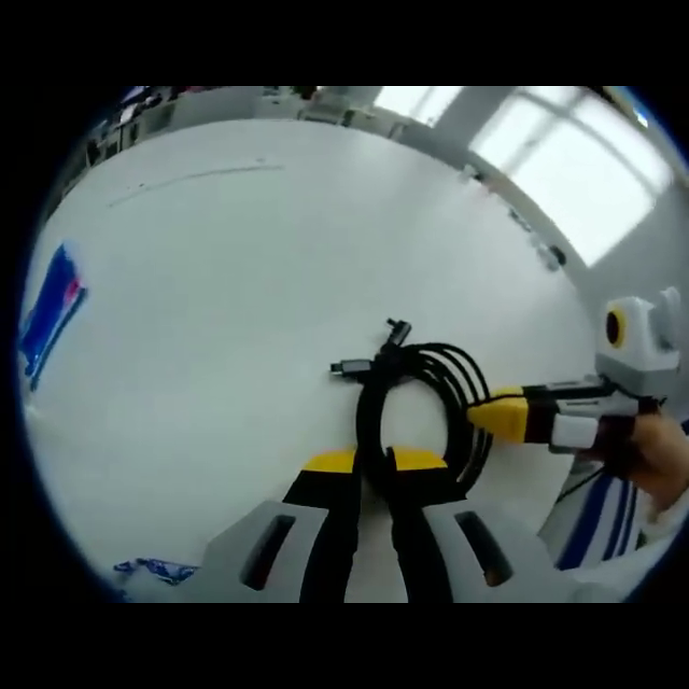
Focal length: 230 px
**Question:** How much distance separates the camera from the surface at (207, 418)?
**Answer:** 9.9 cm

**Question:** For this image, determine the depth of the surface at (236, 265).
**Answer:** 14.6 cm

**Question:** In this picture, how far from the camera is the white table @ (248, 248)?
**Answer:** 15.7 cm

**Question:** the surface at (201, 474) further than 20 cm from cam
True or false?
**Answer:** False

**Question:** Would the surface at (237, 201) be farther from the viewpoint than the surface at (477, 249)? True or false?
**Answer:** False

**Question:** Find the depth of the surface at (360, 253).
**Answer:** 20.2 cm

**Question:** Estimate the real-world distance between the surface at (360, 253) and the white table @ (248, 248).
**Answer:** 10.3 cm

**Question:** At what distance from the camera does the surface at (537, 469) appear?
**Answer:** 17.7 cm

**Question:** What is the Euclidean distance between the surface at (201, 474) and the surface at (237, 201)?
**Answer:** 24.8 cm

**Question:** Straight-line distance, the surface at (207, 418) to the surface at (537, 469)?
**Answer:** 30.5 cm

